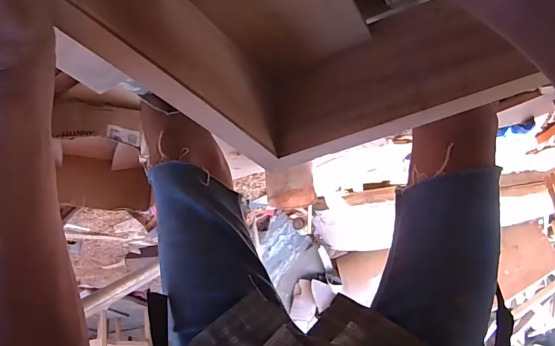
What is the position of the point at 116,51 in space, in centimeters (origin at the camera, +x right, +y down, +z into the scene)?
(-8.5, -6.5, 20.6)

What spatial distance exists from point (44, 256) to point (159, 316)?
0.816ft

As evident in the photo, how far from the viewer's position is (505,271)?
100.81 inches

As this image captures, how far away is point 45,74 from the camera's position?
0.163 m

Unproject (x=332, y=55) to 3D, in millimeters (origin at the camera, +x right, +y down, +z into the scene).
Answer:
(47, -98, 341)

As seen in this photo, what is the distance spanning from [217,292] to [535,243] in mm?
2689

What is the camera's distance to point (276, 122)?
0.353 m

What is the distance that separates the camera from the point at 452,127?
0.354 meters

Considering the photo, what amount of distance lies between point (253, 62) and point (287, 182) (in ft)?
2.992

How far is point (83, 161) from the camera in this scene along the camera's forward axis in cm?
109.6

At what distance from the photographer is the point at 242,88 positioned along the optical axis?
0.314m

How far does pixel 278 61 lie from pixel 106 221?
5.286 feet

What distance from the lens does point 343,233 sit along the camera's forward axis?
2298 mm

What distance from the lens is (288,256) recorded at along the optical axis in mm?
2479

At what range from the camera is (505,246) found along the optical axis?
106.78 inches

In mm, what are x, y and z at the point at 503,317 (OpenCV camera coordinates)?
(241, 149, 378)
